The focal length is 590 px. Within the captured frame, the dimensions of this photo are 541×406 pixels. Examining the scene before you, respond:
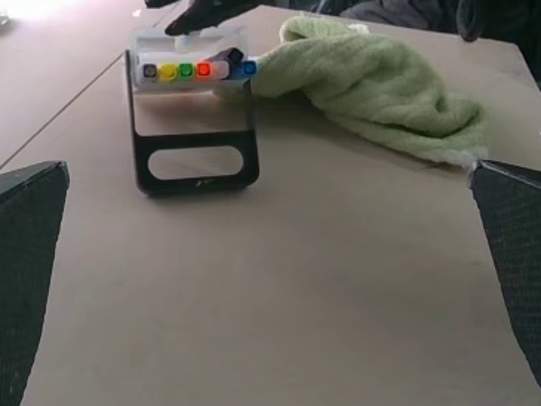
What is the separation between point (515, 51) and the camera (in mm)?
634

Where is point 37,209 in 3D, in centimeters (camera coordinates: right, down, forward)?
(-3.5, 0.1, 8.4)

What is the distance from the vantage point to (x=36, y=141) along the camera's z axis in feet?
1.261

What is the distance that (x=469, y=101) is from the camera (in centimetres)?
43.0

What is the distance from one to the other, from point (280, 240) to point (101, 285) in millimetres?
102

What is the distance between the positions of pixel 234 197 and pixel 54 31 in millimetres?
303

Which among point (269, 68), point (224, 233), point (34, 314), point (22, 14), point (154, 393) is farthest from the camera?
point (22, 14)

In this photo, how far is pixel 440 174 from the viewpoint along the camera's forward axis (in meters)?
0.412

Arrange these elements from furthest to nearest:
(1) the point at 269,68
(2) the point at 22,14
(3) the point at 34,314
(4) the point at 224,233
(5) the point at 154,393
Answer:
(2) the point at 22,14 > (1) the point at 269,68 > (4) the point at 224,233 > (5) the point at 154,393 > (3) the point at 34,314

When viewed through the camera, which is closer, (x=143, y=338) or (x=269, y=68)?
(x=143, y=338)

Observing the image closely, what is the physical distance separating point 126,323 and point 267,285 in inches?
2.89

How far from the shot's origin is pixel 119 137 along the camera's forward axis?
1.307 feet

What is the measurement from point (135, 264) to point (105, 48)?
288mm

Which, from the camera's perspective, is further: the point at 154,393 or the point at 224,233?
the point at 224,233

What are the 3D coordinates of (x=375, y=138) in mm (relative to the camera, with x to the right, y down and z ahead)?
(74, -46, 423)

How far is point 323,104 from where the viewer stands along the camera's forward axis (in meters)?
0.433

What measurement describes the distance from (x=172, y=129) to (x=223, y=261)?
5.06 inches

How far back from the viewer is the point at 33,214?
0.272 feet

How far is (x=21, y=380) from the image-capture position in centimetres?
7.9

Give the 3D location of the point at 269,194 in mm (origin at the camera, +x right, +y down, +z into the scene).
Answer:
(-2, -5, 367)

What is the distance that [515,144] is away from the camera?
45.9cm

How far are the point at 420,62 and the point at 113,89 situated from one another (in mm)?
240

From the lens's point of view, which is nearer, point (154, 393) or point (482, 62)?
point (154, 393)
